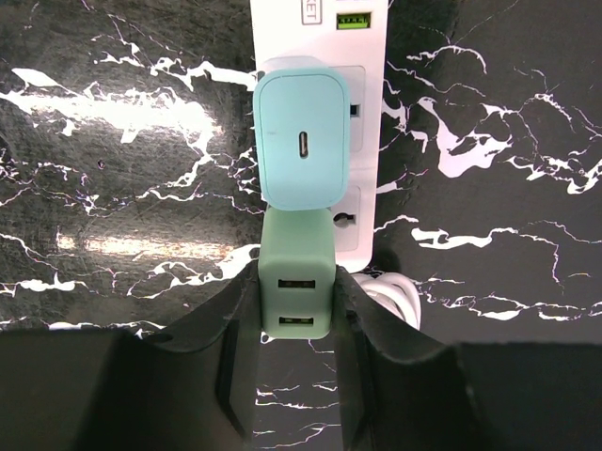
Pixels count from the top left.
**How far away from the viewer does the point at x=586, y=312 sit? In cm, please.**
26.4 cm from the camera.

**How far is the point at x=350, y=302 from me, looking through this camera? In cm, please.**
10.7 cm or so.

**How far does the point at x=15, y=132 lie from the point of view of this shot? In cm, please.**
Close to 16.6 cm.

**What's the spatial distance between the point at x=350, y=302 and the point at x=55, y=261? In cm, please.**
Straight line: 17.8 cm.

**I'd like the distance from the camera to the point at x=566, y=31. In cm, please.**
I'd estimate 16.8 cm.

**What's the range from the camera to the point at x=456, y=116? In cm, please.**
18.3 cm from the camera.

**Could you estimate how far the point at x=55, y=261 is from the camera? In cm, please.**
Looks like 20.1 cm.

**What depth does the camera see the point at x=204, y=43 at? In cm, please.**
It's about 15.6 cm away.

